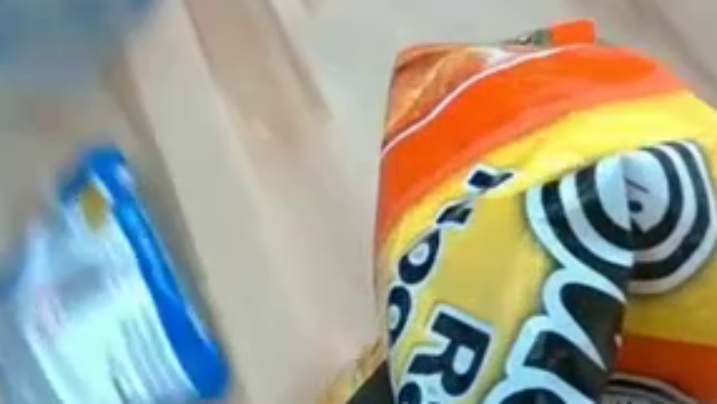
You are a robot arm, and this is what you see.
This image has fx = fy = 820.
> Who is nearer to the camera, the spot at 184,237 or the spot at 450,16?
The spot at 450,16.
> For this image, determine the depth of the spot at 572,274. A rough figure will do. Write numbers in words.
Eight centimetres.
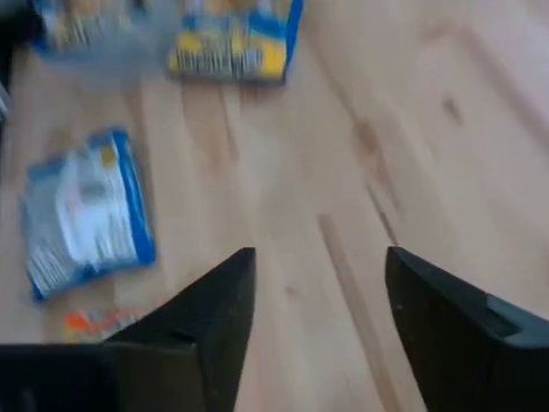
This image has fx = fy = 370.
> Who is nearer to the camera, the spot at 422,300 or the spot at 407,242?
The spot at 422,300.
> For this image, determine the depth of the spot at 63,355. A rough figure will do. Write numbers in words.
Four centimetres.
